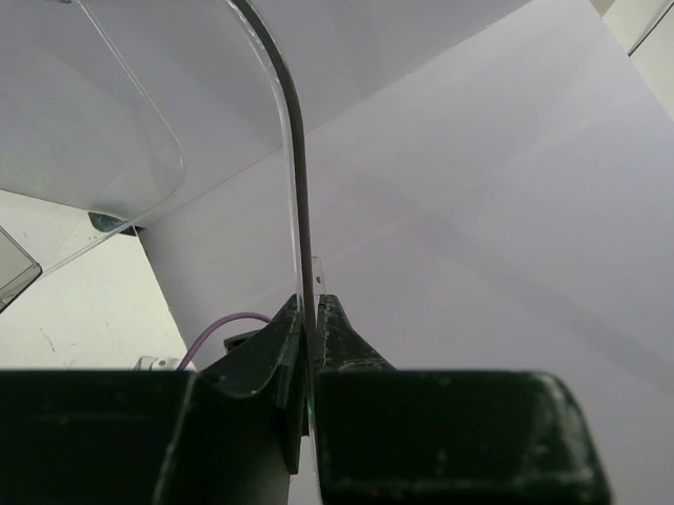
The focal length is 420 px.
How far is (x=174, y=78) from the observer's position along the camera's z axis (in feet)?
1.720

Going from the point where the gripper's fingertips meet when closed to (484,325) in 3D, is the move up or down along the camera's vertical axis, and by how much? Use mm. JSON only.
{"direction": "down", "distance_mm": 103}

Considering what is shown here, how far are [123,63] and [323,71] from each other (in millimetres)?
312

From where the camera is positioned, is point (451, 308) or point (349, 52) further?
point (451, 308)

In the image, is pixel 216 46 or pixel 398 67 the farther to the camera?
pixel 398 67

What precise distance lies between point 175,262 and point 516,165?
0.686 m

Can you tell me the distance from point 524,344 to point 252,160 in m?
0.606

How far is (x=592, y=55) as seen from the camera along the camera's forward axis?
715mm

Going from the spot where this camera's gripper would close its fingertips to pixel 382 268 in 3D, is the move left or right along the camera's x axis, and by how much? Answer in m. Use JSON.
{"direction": "right", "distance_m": 0.105}

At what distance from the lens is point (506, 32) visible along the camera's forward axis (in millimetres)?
752

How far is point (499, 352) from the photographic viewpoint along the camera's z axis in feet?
2.318

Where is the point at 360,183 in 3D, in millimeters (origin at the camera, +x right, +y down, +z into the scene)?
(60, -139, 790)

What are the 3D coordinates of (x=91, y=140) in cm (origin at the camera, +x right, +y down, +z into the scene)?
(-32.3, -15.8, 55.6)

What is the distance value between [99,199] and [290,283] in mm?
364

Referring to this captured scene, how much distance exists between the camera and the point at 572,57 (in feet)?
2.371

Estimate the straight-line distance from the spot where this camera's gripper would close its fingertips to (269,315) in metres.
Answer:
0.677

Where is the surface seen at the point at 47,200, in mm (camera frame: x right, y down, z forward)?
(-433, -86, 629)

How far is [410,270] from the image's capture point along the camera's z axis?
2.478ft

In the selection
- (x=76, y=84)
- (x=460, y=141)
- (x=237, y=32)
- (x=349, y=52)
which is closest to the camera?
(x=76, y=84)

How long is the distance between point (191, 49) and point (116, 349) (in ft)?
1.410

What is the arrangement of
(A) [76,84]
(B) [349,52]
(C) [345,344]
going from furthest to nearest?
(B) [349,52] > (A) [76,84] > (C) [345,344]

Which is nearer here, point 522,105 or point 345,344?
point 345,344

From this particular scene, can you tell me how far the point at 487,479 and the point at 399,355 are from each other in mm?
746

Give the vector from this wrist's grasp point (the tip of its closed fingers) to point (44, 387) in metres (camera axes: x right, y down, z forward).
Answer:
(-0.018, -0.006, -0.116)

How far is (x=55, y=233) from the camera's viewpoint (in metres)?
0.612

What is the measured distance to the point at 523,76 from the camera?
29.08 inches

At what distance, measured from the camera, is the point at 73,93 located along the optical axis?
1.547 feet
